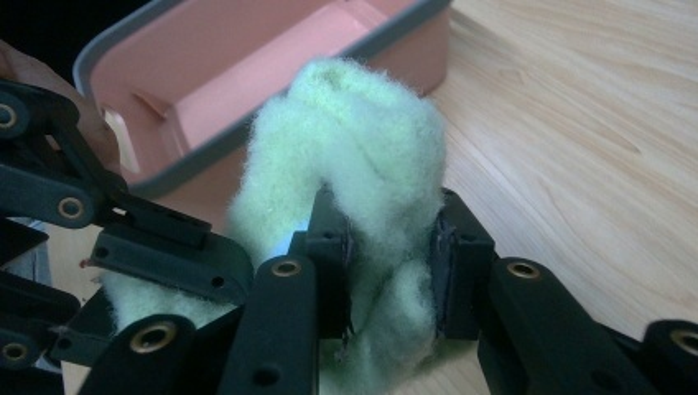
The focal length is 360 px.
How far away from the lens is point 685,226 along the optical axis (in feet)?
0.66

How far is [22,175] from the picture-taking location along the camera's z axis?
0.08 metres

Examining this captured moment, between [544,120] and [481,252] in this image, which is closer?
[481,252]

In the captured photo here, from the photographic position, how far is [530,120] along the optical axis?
258mm

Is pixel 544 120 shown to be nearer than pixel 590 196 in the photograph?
No

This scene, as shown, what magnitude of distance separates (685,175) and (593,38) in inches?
5.06

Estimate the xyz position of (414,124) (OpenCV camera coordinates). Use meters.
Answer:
(0.014, -0.016, 0.078)

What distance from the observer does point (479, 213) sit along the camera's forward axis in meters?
0.24

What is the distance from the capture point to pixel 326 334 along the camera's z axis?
0.256 ft

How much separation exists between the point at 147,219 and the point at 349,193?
2.11 inches

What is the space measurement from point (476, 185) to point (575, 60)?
133 mm

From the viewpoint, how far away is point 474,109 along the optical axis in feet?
0.90

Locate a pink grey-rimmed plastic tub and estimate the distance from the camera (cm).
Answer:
(247,74), 36.0 cm

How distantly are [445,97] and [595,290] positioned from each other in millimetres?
170

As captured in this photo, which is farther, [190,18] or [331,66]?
[190,18]

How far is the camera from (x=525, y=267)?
0.07 metres

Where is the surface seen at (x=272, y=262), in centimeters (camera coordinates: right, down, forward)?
(-1.5, 1.3, 7.0)

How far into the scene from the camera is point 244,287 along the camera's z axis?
8.8 centimetres
